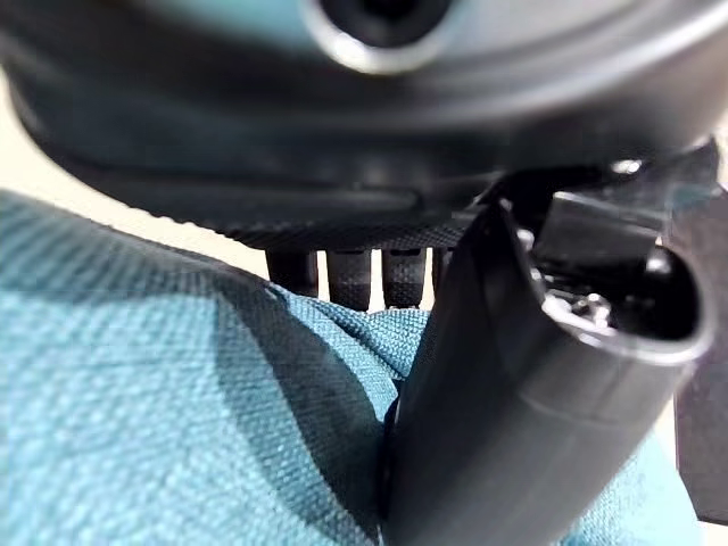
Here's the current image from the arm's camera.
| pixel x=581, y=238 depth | 6.4 centimetres |
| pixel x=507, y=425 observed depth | 6.5 centimetres |
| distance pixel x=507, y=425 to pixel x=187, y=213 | 7.4 centimetres |
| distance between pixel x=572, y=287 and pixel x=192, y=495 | 7.5 centimetres |
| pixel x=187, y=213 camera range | 6.8 centimetres |
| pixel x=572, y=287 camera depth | 6.6 centimetres |
